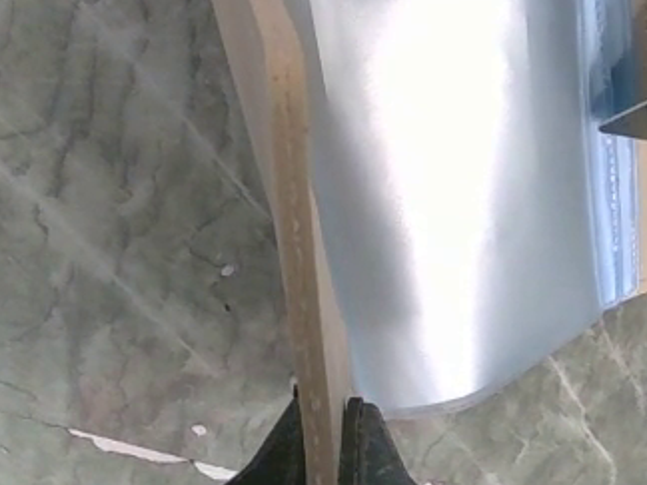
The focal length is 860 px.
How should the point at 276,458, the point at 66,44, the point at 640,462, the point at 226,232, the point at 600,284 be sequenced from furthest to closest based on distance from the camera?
the point at 640,462, the point at 600,284, the point at 226,232, the point at 66,44, the point at 276,458

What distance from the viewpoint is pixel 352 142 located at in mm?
153

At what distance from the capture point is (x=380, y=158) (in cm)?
15.5

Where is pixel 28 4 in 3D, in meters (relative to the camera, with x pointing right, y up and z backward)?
(-0.045, 0.037, -0.140)

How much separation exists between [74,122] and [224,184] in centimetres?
2.8

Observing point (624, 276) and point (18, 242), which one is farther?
point (624, 276)

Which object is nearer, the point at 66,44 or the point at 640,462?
the point at 66,44

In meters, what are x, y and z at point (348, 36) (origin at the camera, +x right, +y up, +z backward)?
(0.004, 0.034, -0.146)

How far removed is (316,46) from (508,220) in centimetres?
5.1

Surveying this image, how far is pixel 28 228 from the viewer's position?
154 mm

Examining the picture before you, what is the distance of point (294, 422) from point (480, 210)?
0.201 ft

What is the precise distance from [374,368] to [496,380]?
0.031m

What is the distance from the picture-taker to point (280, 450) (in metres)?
0.113

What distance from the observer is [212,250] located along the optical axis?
0.166 m

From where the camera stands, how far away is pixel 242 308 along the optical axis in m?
0.172

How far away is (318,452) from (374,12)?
76mm

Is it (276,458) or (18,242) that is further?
(18,242)

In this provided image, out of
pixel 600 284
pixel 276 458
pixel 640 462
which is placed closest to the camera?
pixel 276 458

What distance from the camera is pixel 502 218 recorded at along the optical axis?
167 millimetres

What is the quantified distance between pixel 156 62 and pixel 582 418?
0.136 meters

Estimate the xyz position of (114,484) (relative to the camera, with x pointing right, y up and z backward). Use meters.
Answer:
(-0.043, -0.050, -0.179)

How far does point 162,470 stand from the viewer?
18.1cm

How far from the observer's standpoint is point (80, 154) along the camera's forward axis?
0.152m
